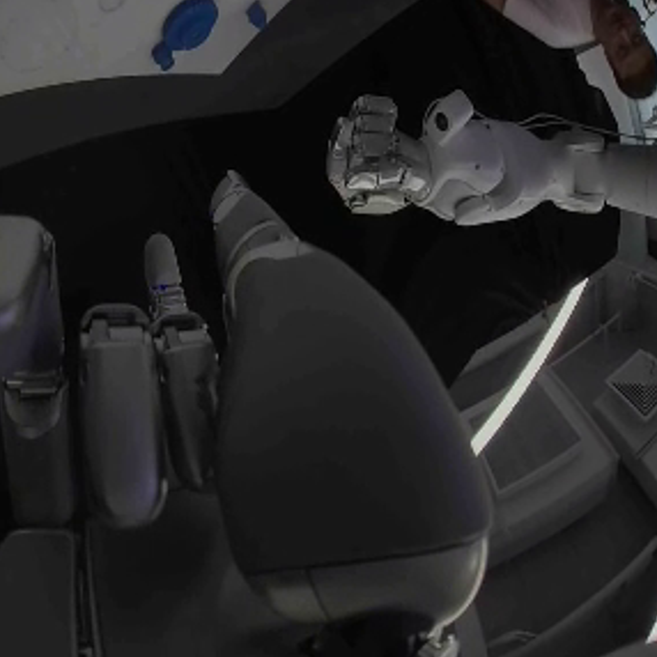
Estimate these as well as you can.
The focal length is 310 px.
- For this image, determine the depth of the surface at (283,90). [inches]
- 26.0 inches
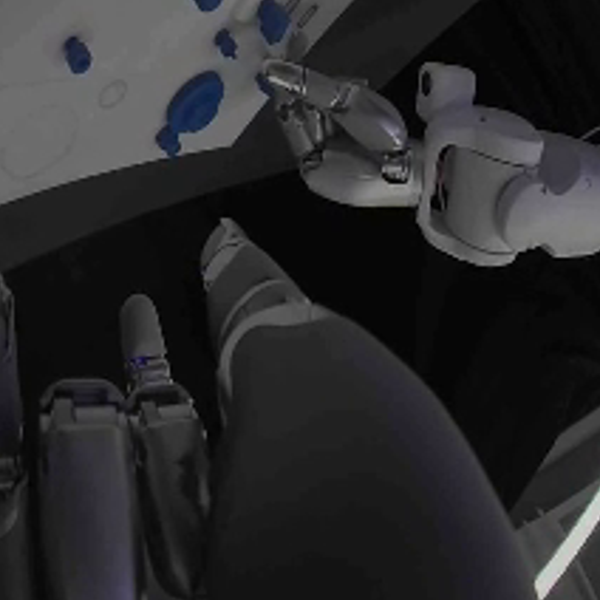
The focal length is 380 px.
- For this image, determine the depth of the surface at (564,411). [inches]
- 44.5 inches
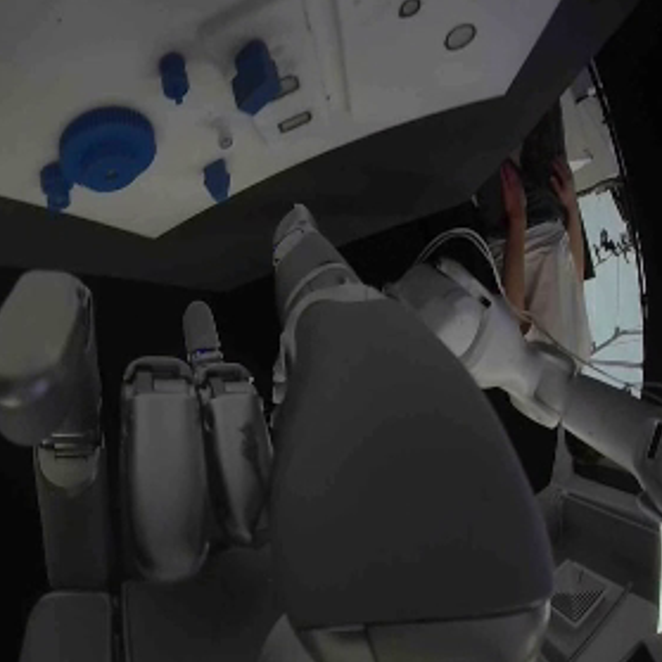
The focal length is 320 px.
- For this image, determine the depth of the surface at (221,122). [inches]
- 7.5 inches
